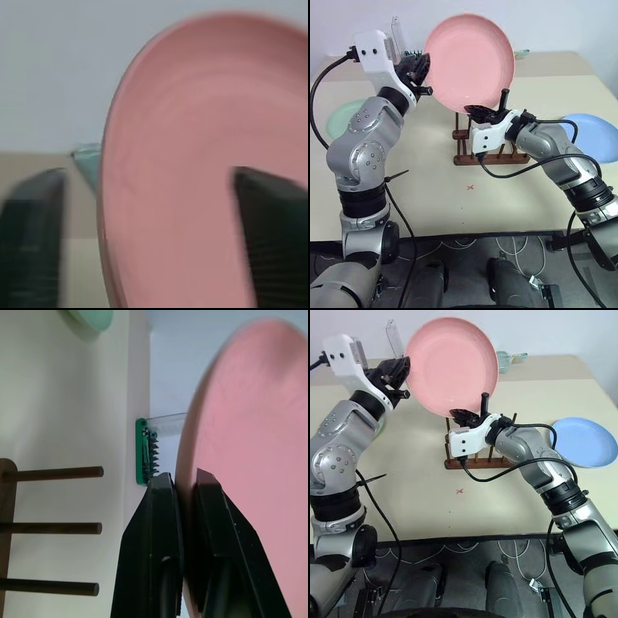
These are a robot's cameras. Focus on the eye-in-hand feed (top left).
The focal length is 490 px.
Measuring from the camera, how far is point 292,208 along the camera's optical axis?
0.082 metres

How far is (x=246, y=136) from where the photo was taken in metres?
0.206

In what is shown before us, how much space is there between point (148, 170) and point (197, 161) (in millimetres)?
24

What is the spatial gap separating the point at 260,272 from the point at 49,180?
0.043 meters

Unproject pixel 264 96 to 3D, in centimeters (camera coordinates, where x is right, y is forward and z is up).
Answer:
(4.9, 22.4, 2.6)

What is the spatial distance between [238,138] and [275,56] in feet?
0.179

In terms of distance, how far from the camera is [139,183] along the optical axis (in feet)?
0.503

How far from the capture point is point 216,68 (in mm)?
207

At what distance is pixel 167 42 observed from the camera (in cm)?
17.9

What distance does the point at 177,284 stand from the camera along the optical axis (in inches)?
5.72

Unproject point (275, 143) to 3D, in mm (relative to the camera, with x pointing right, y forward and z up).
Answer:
(52, 216, 5)

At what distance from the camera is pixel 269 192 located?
0.090 m

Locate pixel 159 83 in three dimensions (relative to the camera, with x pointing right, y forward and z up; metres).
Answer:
(0.002, 0.171, 0.025)

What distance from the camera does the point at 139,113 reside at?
160 mm

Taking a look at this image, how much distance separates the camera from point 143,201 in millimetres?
151
